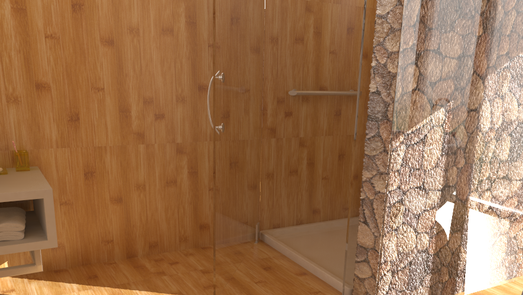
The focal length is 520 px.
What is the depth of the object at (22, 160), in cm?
254.0
